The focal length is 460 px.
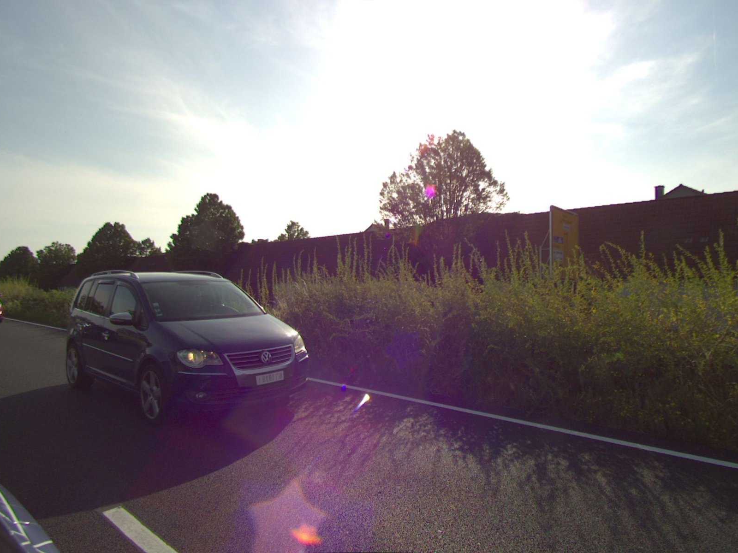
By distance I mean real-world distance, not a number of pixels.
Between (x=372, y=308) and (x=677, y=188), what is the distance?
36410mm

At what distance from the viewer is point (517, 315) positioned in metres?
7.05

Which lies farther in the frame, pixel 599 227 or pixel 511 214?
pixel 511 214

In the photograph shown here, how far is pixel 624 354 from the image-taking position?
4.78 metres

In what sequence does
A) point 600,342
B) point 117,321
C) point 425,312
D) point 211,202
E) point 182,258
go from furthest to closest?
point 211,202
point 182,258
point 425,312
point 117,321
point 600,342

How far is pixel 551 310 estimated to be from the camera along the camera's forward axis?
6.02 m

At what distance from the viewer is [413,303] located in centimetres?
765

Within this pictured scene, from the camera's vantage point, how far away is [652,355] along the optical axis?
4.69 metres

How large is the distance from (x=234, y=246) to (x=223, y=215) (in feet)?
14.8

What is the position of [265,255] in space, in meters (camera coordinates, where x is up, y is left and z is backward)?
(2.11, 10.32, -46.12)

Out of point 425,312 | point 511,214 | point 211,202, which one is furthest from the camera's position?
point 211,202

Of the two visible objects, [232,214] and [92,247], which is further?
[92,247]

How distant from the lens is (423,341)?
7.24 meters

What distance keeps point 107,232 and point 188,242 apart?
31.8 meters

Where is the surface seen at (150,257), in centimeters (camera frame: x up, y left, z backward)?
(285, 3463, -7294)

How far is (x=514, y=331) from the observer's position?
5963 millimetres

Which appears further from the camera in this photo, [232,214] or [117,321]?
[232,214]

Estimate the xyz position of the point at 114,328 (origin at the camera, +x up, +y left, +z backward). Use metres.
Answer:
(-0.66, 3.30, -5.97)

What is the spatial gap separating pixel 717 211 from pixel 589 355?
21.6 meters

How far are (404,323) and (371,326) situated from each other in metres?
0.94

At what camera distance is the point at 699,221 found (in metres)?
22.0

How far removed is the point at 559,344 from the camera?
567 centimetres

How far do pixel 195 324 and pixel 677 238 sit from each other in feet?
76.3
